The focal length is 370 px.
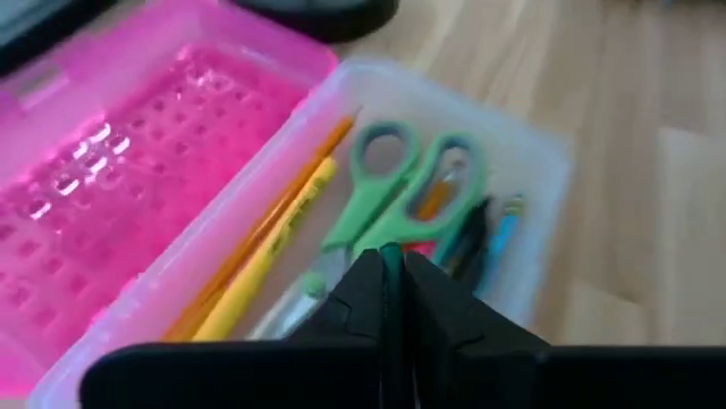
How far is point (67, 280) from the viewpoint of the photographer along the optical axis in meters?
0.169

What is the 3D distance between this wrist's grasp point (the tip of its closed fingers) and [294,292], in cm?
7.6

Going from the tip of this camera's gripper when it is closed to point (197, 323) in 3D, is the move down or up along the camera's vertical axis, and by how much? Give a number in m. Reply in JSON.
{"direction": "down", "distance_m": 0.030}

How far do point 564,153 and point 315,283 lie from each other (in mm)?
172

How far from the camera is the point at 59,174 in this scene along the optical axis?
196 millimetres

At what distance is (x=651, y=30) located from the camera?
29.9 cm

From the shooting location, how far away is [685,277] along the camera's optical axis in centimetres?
19.1

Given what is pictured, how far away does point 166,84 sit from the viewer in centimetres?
23.3

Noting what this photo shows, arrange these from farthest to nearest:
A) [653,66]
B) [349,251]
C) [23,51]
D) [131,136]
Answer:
[653,66]
[23,51]
[131,136]
[349,251]

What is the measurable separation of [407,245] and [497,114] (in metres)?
0.122

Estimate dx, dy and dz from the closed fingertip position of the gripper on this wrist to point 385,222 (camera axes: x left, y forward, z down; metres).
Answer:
(0.001, 0.068, -0.012)

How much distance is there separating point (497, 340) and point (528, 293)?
13.8cm

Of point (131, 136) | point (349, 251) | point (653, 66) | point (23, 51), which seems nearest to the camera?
point (349, 251)

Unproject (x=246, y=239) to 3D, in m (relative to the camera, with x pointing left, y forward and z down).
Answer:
(0.057, 0.176, 0.015)

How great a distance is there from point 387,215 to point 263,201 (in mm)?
62

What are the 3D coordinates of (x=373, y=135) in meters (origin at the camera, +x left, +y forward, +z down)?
(-0.005, 0.216, -0.042)

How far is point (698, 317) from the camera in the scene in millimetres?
180

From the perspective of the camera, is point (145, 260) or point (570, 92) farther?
point (570, 92)

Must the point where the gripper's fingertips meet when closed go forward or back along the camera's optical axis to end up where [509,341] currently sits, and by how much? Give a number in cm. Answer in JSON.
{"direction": "back", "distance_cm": 5.1}

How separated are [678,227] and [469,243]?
12.9 centimetres

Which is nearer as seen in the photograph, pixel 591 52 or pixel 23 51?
pixel 23 51

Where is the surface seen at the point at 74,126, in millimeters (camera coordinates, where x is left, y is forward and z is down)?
(168, 210, -47)

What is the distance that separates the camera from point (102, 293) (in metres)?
0.167

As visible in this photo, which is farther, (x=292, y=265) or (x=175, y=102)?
(x=175, y=102)

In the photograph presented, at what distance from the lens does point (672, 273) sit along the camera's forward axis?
0.191 meters

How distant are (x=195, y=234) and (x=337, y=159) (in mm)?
86

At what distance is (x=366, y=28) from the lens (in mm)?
273
